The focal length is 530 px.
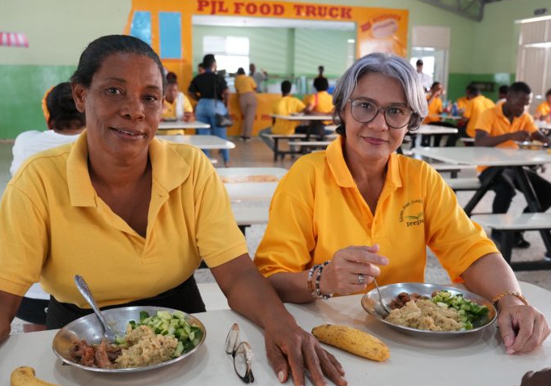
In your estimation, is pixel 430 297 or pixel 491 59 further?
pixel 491 59

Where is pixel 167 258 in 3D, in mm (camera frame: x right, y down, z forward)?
(-288, 176, 1406)

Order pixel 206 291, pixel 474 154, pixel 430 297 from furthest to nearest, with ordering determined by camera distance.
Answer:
pixel 474 154 > pixel 206 291 > pixel 430 297

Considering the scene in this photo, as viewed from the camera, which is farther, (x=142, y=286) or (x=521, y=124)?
(x=521, y=124)

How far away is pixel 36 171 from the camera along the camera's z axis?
1.31 m

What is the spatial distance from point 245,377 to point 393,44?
41.0 ft

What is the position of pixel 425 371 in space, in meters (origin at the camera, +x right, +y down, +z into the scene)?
(0.30, 0.35, 1.05)

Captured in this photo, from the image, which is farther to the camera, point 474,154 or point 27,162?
point 474,154

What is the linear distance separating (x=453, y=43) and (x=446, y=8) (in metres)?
0.90

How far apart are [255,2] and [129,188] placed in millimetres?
10776

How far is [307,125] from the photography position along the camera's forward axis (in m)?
9.58

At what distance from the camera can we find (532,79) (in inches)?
483

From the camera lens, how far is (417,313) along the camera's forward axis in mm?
1206

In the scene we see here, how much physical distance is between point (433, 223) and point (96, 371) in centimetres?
112

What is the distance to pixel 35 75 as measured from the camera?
1069 centimetres

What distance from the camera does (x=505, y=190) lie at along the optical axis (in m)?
4.55

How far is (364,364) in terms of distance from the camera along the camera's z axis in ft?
3.51

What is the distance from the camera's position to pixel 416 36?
42.1ft

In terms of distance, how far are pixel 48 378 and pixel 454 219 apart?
47.9 inches

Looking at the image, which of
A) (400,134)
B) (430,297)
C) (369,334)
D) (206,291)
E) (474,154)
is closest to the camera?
(369,334)

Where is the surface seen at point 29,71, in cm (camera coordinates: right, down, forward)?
(-500, -246, 1065)

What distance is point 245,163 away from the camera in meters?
8.70

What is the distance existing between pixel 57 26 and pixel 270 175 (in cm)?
863
